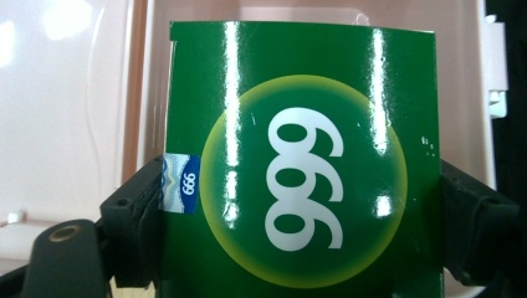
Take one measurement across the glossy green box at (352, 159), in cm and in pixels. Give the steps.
Physical size ≈ 6.5 cm
Endpoints: (201, 159), (439, 159)
Apparent size = 439 - 201 = 238 px
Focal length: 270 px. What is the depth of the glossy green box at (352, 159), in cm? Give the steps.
Depth = focal length × physical size / apparent size = 270 × 6.5 / 238 = 7.4 cm
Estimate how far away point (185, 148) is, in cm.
7.5
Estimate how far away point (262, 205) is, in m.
0.073
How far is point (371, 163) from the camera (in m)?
0.073
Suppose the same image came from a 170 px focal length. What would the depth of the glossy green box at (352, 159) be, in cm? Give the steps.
Depth = focal length × physical size / apparent size = 170 × 6.5 / 238 = 4.6 cm
